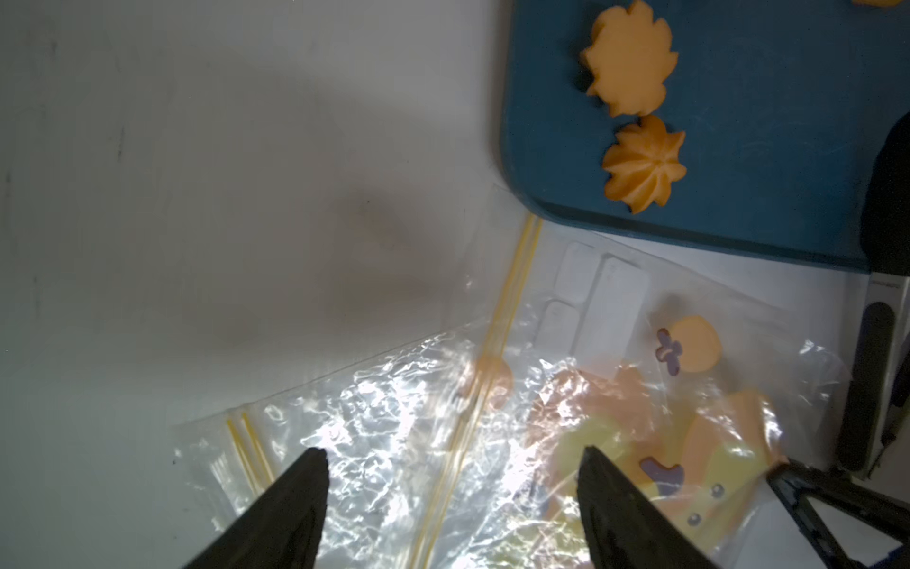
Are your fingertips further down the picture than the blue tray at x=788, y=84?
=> yes
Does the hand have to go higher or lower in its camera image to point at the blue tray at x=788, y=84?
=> up
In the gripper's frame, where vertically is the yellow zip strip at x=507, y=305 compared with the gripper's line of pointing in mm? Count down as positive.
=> -9
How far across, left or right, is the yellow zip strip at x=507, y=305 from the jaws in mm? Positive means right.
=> 26
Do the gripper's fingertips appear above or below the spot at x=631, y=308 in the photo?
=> below
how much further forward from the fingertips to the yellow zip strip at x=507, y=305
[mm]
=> 71
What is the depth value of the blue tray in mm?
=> 173
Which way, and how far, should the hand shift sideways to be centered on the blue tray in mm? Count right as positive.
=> 183
